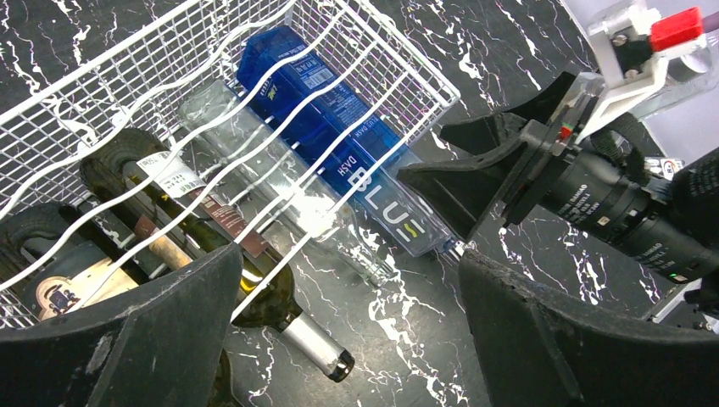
> Estimate the camera's range to the spot at pixel (200, 190).
a) 0.078 meters
b) 0.638 meters
c) 0.158 meters
d) 0.317 meters
d
> whats closer to the camera the spot at pixel (66, 348) or the spot at pixel (121, 179)
a) the spot at pixel (121, 179)
b) the spot at pixel (66, 348)
b
> What is the depth value of the spot at pixel (478, 373)?
a) 0.415 meters
b) 0.289 meters
a
> From the camera's point of view, how much farther is the spot at pixel (249, 65) than the spot at pixel (143, 214)?
a) 0.014 meters
b) 0.024 meters
c) 0.072 meters
d) 0.042 meters
c
> Give the depth of the spot at pixel (128, 29) relative to the camera.
a) 0.407 meters
b) 0.243 meters
a
> What is the true 3D distance from the spot at pixel (478, 373) to the spot at pixel (66, 348)?
a) 0.101 meters
b) 0.210 meters
c) 0.437 meters
c
